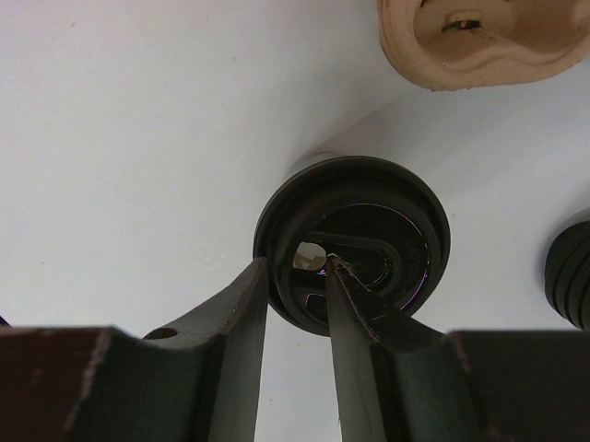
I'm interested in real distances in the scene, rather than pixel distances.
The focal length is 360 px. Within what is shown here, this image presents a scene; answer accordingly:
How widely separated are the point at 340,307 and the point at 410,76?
13.3 cm

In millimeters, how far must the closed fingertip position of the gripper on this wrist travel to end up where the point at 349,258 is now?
23

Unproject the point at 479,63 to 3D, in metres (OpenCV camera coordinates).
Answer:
(0.084, -0.074, 0.166)

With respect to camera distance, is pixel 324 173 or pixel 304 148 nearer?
pixel 324 173

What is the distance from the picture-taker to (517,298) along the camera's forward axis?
0.292 m

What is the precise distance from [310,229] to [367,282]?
0.037 m

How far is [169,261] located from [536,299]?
0.293m

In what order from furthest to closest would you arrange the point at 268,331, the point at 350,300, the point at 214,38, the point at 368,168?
the point at 268,331 > the point at 214,38 > the point at 368,168 > the point at 350,300

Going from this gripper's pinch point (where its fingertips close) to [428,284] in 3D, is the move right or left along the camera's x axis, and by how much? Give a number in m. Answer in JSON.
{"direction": "right", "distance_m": 0.058}

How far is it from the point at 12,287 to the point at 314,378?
245 mm

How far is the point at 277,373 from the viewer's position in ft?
1.002

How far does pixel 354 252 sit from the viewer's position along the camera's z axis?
0.152 metres

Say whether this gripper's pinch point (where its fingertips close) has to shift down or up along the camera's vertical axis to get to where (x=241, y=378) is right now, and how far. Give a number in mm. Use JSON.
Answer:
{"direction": "down", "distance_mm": 17}

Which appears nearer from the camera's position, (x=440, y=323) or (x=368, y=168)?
(x=368, y=168)

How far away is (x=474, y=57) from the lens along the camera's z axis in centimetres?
16.6

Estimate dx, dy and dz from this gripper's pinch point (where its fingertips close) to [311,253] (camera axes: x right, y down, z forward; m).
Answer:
(0.006, -0.004, 0.004)

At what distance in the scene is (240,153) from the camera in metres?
0.236

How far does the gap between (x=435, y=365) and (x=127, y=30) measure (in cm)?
24.0

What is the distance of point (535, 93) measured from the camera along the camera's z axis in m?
0.233

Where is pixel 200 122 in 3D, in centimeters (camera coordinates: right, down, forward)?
(-6.2, -6.3, 22.7)

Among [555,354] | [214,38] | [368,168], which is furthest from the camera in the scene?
[214,38]

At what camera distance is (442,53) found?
0.172 metres

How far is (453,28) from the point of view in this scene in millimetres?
194

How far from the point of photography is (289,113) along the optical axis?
229 millimetres

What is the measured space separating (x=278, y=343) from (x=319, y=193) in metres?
0.188

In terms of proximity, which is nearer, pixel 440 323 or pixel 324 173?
pixel 324 173

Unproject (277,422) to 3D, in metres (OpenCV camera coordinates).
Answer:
(-0.020, 0.182, 0.326)
